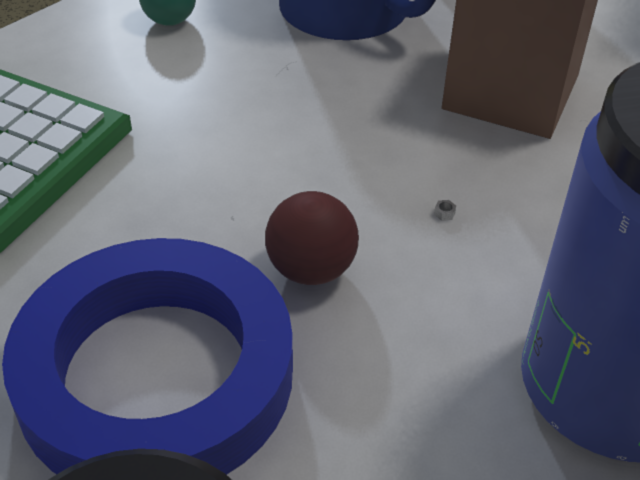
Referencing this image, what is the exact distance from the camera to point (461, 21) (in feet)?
1.565

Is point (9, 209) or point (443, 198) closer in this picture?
point (9, 209)

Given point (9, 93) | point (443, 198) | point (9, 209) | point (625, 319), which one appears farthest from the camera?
point (9, 93)

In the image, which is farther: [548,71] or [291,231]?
[548,71]

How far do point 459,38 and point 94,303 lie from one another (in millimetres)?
236

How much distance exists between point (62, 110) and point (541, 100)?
0.838 feet

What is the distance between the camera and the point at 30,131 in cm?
47.4

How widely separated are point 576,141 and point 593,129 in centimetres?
20.1

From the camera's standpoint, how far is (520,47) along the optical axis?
47.2 cm

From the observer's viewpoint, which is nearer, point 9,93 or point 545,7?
point 545,7

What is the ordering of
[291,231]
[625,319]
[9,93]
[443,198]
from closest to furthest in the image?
[625,319]
[291,231]
[443,198]
[9,93]

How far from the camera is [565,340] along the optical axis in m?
0.335

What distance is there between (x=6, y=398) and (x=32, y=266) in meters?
0.075

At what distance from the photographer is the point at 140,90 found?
0.529 metres

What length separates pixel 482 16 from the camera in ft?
1.542

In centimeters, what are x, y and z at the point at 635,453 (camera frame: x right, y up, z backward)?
(12.1, -8.2, -35.0)

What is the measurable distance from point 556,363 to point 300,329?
115 millimetres

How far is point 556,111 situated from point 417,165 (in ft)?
0.263

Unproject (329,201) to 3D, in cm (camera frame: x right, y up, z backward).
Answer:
(0.4, 1.7, -40.4)

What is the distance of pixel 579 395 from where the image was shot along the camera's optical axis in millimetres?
342

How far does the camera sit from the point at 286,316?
380mm

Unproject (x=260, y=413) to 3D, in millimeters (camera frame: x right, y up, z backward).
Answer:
(-23, -66, -347)

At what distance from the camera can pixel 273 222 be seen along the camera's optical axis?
0.405 meters
